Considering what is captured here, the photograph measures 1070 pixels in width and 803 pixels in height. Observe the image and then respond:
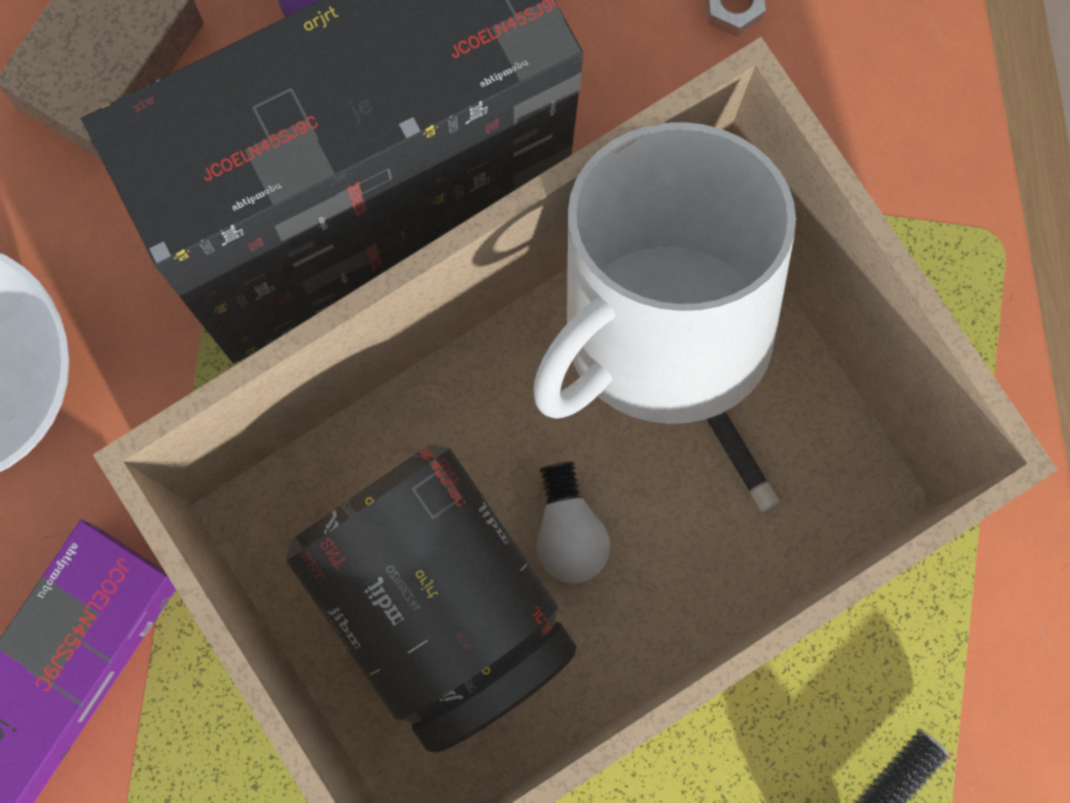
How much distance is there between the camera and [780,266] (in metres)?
0.746

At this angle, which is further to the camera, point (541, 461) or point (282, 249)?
point (541, 461)

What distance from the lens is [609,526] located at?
922mm

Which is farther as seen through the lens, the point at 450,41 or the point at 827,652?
the point at 827,652

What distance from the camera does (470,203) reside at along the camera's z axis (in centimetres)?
87.0

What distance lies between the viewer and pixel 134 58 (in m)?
0.914

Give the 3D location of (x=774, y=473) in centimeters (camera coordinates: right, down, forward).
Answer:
(10.9, 3.3, 92.6)

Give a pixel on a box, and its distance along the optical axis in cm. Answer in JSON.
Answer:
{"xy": [335, 149], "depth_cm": 73.3}

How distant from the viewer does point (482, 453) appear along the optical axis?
3.038 feet

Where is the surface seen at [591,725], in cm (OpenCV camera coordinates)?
(2.5, 14.5, 90.8)

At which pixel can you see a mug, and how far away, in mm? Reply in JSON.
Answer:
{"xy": [678, 248], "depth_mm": 848}

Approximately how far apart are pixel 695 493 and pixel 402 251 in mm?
174

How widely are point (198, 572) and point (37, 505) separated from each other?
182 millimetres

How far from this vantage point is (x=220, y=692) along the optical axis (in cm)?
91.1

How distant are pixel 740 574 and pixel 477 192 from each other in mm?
213

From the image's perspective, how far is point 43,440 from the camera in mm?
927

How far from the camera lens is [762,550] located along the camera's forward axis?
0.921 meters

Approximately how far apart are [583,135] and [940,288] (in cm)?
18.1

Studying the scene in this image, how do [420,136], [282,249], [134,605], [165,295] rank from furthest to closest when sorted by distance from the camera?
[165,295], [134,605], [282,249], [420,136]
